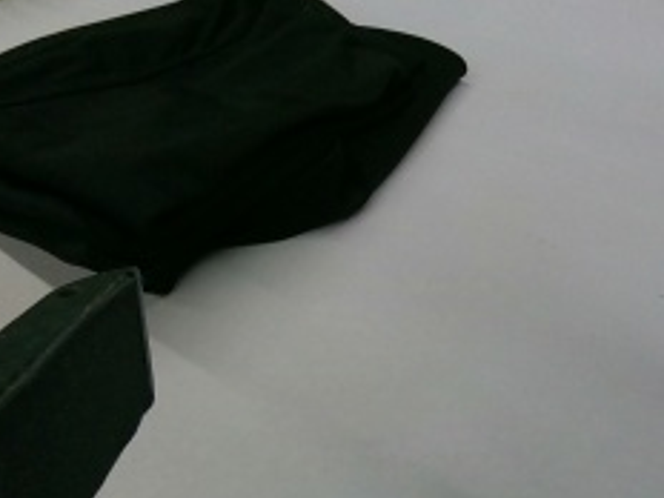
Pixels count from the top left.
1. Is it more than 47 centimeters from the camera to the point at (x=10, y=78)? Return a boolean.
false
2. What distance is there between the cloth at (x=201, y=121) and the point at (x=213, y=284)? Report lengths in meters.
approx. 0.062 meters
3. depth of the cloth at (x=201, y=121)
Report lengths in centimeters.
approx. 22.5 centimeters
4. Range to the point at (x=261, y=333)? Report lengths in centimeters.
approx. 18.6 centimeters
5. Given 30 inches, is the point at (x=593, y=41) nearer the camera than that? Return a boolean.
true
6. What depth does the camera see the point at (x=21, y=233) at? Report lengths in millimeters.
approx. 209 millimeters
